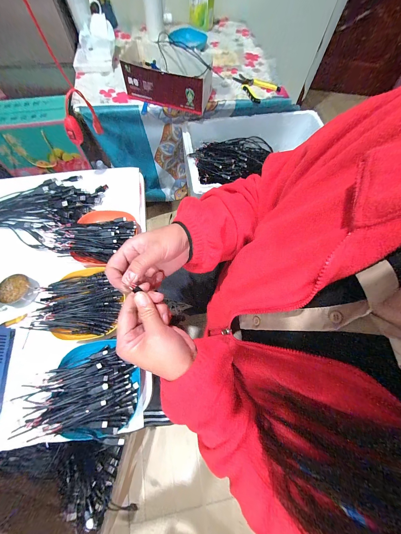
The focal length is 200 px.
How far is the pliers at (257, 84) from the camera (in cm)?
71.1
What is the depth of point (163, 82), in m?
0.574
